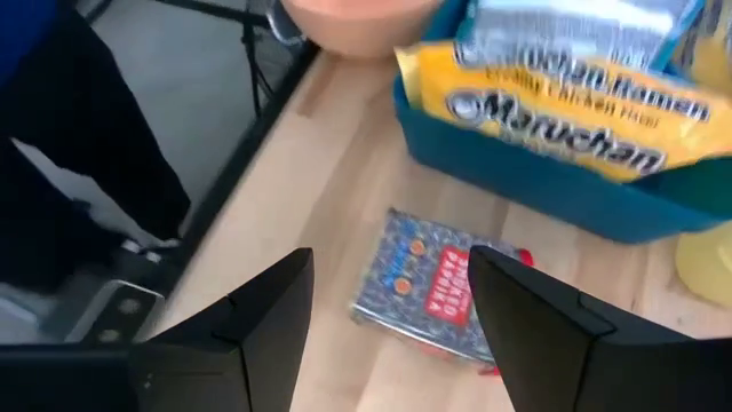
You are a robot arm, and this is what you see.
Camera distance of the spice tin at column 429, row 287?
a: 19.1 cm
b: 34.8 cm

a

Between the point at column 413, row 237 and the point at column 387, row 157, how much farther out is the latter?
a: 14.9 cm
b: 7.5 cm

b

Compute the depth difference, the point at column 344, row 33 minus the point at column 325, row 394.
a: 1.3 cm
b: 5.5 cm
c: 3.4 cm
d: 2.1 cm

c

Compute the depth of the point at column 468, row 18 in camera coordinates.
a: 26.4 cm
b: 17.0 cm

a

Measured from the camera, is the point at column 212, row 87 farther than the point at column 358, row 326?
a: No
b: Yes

b

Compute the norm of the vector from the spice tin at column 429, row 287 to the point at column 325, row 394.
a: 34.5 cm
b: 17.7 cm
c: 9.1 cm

c

